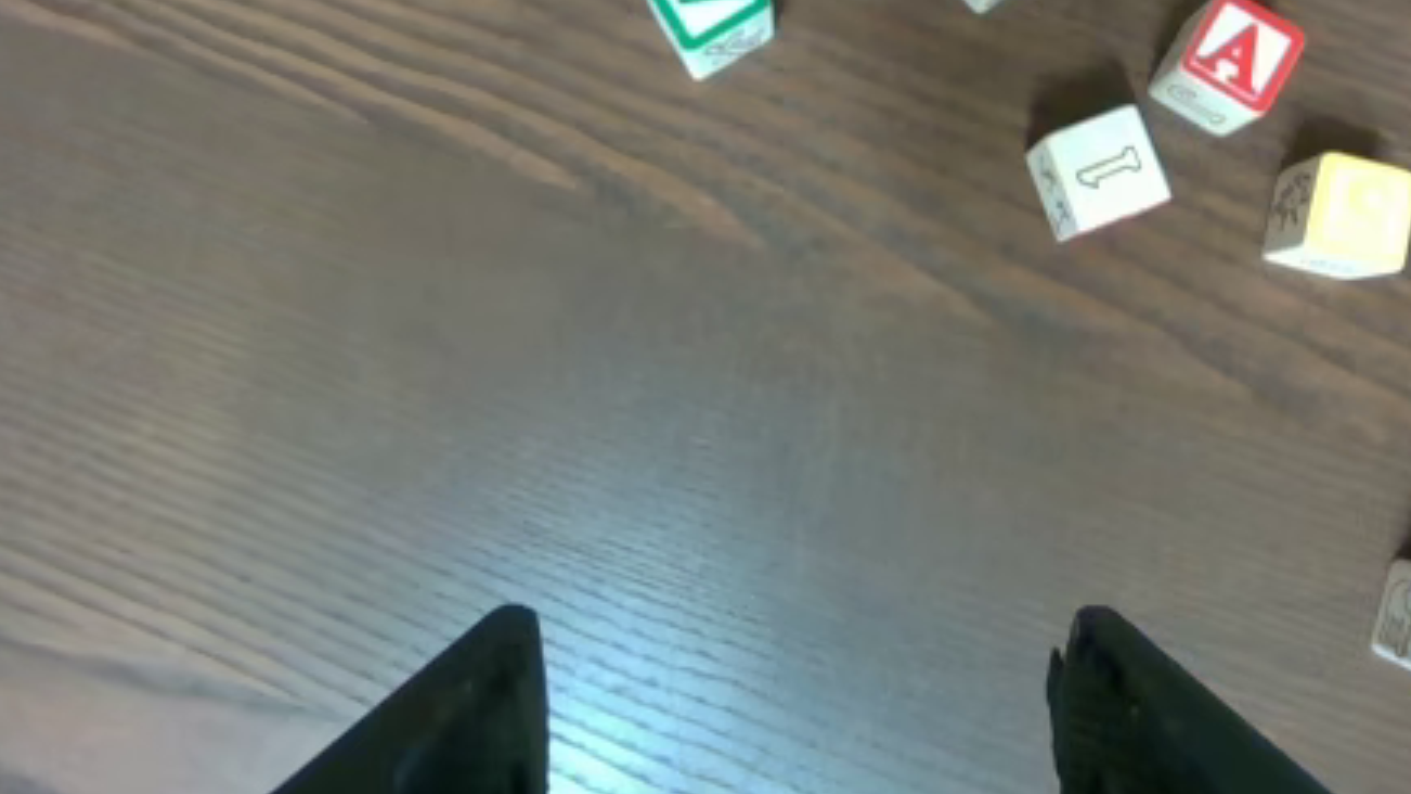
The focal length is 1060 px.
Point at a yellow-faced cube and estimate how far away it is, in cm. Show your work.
Pixel: (1344, 209)
Opposite edges: (1330, 274), (1355, 156)
Size in the image = √((1355 - 1330)² + (274 - 156)²) = 121 px
True size ≈ 3.5 cm
Depth = focal length · true size / size in the image = 1060 · 3.5 / 121 = 30.7 cm
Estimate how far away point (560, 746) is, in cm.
32.8
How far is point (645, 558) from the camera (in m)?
0.332
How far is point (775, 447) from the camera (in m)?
0.334
